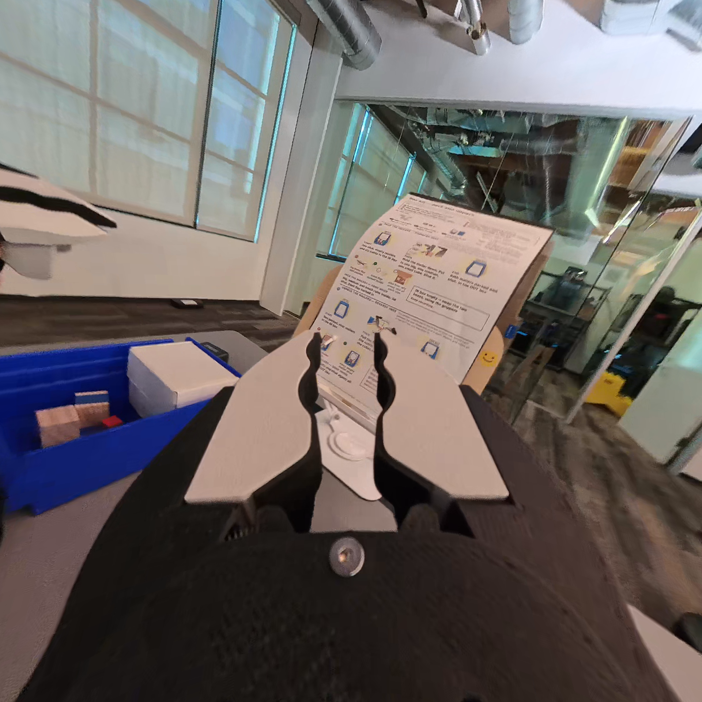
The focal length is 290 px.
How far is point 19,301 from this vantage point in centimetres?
211.4

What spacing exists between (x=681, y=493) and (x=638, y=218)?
3334mm

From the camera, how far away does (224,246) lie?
3180 mm

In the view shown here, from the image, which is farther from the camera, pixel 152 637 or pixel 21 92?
pixel 21 92

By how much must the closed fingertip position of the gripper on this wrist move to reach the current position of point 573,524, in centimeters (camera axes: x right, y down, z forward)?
(4.6, 4.1, -8.7)

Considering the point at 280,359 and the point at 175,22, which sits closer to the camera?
the point at 280,359

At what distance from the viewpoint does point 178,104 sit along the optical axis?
2428 millimetres

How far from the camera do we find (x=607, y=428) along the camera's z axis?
365.7 cm

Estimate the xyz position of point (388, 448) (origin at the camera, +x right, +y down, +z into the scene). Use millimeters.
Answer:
(9, 25, 74)

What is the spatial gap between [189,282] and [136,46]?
174.6 cm

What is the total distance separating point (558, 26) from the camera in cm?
204.4

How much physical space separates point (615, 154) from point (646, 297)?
1696 mm

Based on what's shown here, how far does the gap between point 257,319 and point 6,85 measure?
2233 millimetres

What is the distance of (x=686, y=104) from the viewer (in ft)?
5.80

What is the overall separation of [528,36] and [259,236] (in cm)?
286.0

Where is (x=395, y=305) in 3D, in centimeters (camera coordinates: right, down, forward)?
(7.4, -7.6, 49.3)

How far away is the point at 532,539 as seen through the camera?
5.6 cm

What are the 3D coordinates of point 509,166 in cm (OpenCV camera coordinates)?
(257.5, -300.3, 479.5)

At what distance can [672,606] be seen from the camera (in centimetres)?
142.1

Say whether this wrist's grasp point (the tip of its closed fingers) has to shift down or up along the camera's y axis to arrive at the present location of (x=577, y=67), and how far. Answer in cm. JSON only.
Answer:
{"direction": "up", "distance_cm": 193.5}

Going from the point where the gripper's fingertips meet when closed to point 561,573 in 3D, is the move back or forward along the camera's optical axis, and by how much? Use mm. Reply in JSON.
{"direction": "back", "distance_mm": 94}

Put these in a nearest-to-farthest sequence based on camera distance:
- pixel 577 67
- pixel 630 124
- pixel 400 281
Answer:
pixel 400 281, pixel 577 67, pixel 630 124

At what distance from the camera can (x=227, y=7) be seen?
2.41 metres

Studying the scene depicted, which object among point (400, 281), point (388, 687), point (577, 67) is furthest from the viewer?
point (577, 67)

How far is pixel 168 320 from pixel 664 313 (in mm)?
6216

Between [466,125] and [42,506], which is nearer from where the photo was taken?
[42,506]

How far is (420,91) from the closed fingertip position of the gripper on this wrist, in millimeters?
3388
